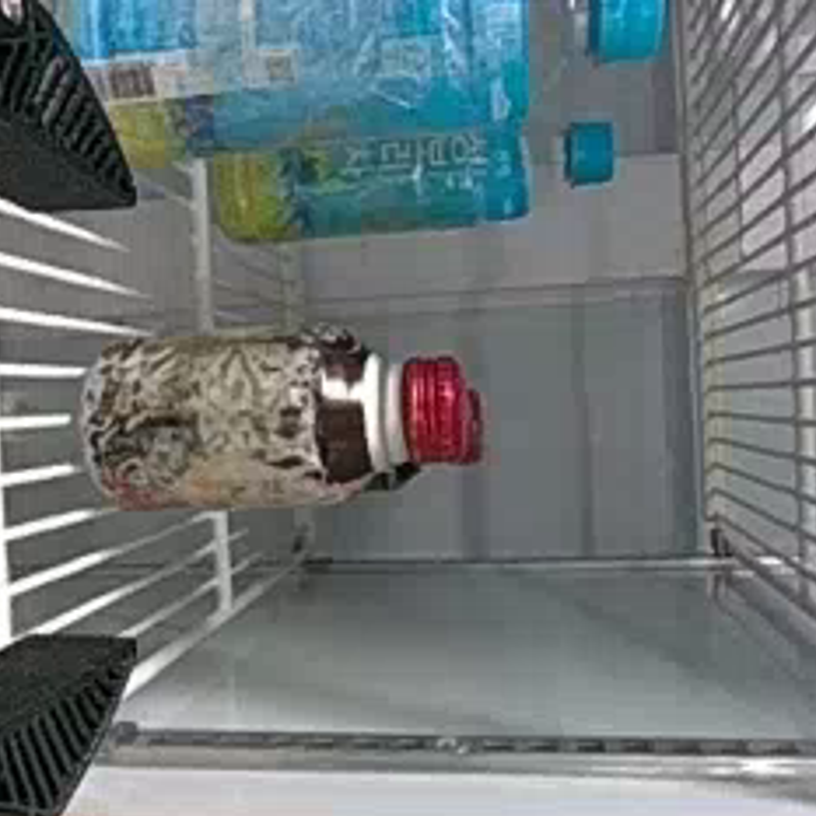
To grasp the bottle at (x=257, y=418), the gripper must open about six centimetres.
At full length, the bottle at (x=257, y=418) measures close to thirteen centimetres.
The bottle at (x=257, y=418) appears at a camera distance of twenty-five centimetres.
